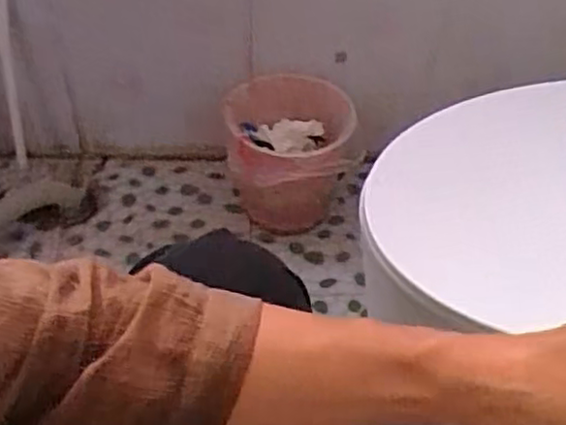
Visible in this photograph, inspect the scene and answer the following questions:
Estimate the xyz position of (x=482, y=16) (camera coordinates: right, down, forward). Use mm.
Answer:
(366, -361, 1257)

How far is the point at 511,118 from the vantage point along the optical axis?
0.768 m

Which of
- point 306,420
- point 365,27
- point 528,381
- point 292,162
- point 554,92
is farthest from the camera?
point 365,27

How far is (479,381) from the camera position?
34.7 cm

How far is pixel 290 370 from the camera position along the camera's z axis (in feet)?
1.206

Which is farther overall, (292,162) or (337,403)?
(292,162)

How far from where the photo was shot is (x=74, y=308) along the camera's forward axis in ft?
1.210

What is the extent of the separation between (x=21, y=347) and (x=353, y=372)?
168 mm

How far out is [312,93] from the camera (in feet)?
4.094

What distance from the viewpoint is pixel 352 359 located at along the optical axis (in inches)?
14.34

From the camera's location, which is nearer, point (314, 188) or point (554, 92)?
point (554, 92)

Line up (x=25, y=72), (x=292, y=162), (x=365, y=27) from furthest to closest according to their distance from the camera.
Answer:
(x=365, y=27) → (x=25, y=72) → (x=292, y=162)

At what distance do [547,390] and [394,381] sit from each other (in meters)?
0.077

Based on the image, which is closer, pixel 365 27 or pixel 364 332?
pixel 364 332

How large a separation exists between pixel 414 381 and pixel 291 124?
0.845m

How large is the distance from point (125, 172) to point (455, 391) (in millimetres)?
1042

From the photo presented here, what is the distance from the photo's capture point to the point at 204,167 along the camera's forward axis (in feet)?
4.274

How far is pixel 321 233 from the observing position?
1190mm

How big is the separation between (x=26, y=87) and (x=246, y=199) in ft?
1.386

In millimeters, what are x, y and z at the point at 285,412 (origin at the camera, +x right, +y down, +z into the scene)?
(1, 109, 375)

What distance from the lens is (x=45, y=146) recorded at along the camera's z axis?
4.169ft

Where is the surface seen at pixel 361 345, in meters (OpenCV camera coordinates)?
(0.042, 0.071, 0.366)

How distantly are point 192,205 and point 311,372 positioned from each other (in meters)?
0.903
